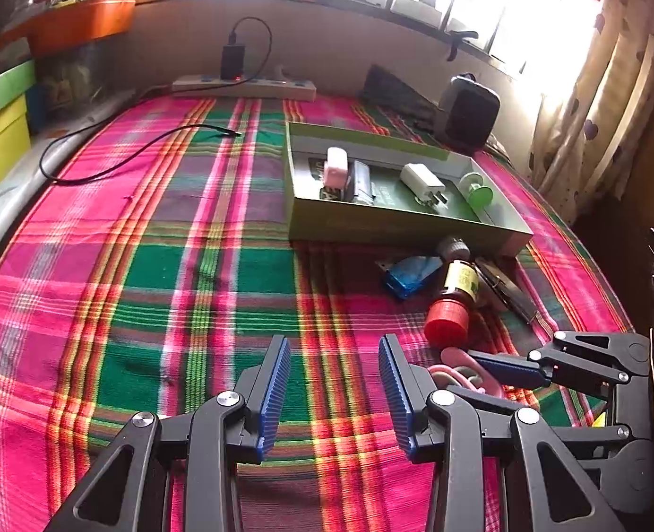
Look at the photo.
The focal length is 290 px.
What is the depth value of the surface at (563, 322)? 21.5 cm.
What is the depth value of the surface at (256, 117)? 36.1 cm.
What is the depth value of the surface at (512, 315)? 20.8 cm.
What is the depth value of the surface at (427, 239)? 22.4 cm.
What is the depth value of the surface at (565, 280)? 26.7 cm.
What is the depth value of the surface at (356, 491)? 10.5 cm.
